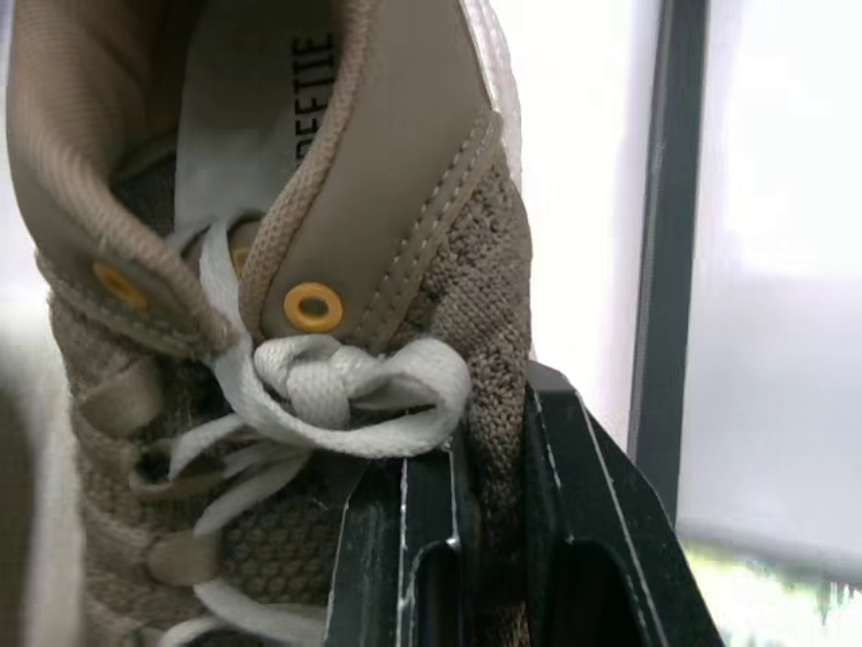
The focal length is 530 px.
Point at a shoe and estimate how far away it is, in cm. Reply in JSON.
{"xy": [202, 232], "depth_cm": 8.2}
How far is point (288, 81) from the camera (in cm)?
9.4
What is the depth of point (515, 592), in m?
0.076
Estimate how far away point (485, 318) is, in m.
0.076
